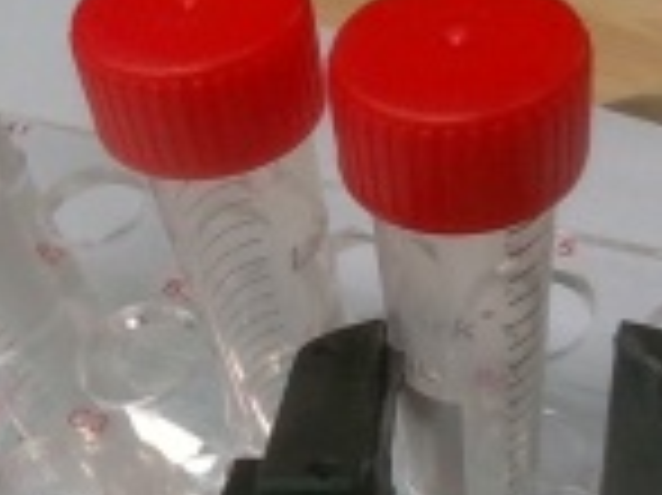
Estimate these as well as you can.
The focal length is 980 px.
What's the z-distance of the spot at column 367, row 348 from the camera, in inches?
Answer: approximately 3.5 in
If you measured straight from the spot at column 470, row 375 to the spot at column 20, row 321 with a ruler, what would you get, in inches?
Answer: approximately 3.0 in
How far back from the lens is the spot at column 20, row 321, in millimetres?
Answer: approximately 138 mm
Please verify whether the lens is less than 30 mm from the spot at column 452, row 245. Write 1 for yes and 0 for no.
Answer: 0
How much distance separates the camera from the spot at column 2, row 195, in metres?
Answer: approximately 0.130 m
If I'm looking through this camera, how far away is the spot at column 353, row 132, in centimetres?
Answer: approximately 6.8 cm
